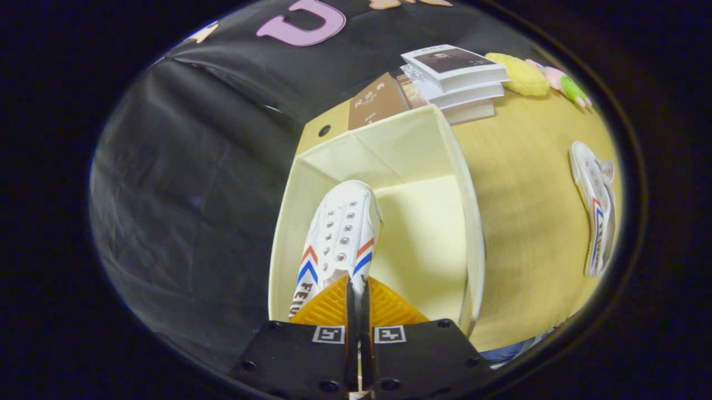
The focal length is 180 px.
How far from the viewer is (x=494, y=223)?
213mm

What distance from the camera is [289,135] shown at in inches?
32.47

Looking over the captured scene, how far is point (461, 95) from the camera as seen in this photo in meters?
0.238

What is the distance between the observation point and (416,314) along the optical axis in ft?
0.276

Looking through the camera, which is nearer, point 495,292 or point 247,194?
point 495,292

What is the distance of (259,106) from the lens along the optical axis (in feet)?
2.249

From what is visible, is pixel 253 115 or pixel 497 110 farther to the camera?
pixel 253 115

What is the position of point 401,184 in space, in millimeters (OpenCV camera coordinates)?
(70, -44, 309)

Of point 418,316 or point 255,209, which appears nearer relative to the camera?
point 418,316

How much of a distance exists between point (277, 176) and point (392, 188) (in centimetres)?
63.0

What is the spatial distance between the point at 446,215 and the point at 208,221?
2.441ft

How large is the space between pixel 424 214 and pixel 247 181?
2.277 feet

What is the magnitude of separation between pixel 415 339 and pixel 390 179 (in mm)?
262

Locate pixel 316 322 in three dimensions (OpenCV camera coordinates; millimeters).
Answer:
(-24, 73, 79)

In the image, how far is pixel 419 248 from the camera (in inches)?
10.22

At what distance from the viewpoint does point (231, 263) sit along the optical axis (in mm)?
542

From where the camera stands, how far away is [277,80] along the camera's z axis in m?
0.598

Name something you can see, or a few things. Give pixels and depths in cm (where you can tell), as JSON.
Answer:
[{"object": "open pale yellow fabric box", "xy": [467, 222]}, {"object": "white canvas shoe", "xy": [339, 233]}, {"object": "open storage box", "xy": [389, 150], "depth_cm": 21.2}, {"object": "yellow counter", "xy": [528, 211]}]
